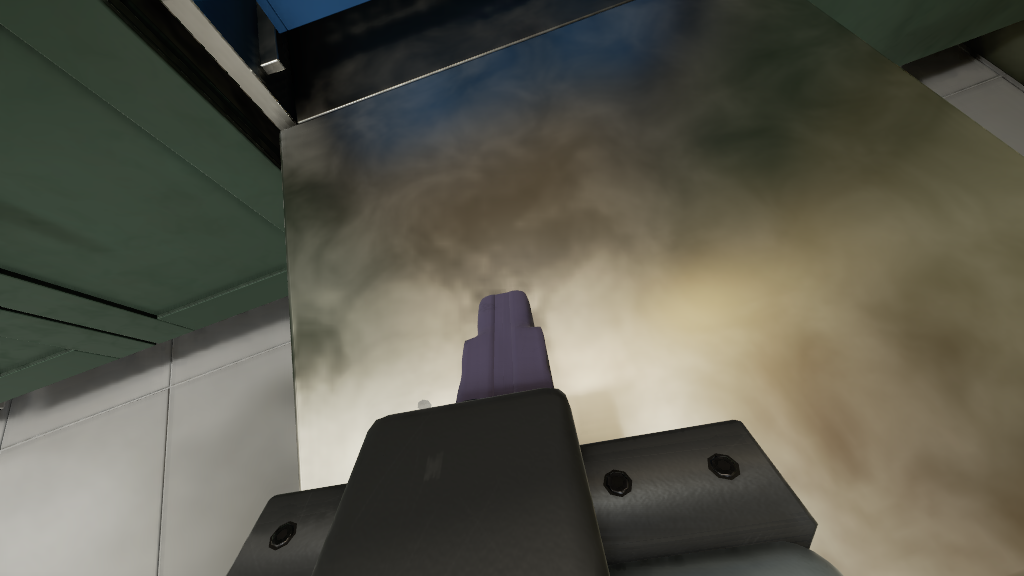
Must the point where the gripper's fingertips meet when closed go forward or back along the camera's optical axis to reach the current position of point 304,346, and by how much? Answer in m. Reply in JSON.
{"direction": "forward", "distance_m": 0.075}

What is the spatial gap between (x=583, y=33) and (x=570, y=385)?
0.31 metres

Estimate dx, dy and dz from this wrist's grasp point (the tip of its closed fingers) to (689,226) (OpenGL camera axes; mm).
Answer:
(114, 53, -70)

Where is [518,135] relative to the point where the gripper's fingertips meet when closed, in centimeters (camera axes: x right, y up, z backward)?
(0.7, 13.3, -12.4)

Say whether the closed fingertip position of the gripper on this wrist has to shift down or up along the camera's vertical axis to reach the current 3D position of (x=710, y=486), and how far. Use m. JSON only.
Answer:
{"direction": "down", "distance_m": 0.018}

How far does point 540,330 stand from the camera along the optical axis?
0.398ft

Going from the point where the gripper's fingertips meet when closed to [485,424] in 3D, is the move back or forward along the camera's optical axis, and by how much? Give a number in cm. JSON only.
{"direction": "back", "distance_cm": 10.7}

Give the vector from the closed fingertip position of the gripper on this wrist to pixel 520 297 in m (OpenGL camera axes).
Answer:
(0.005, 0.010, 0.014)

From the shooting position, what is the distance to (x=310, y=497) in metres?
0.07

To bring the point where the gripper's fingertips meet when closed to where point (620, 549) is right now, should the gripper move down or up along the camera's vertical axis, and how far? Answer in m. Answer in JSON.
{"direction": "down", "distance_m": 0.025}

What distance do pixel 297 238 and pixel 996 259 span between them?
1.407ft

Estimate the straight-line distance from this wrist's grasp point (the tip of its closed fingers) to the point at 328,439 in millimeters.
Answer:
135

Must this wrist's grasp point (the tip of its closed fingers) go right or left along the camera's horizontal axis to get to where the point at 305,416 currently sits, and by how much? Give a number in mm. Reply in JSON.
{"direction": "left", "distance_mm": 121}

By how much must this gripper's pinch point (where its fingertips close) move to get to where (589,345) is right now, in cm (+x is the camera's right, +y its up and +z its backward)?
(4.6, -1.9, -4.8)

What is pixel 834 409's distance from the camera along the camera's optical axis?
17.5cm

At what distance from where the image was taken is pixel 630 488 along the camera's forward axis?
6.0 cm

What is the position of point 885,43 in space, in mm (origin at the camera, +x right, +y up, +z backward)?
(487, 319, -469)

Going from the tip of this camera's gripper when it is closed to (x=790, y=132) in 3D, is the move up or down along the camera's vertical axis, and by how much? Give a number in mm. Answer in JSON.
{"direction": "up", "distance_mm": 120}

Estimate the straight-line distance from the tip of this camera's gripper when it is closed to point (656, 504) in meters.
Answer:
0.10
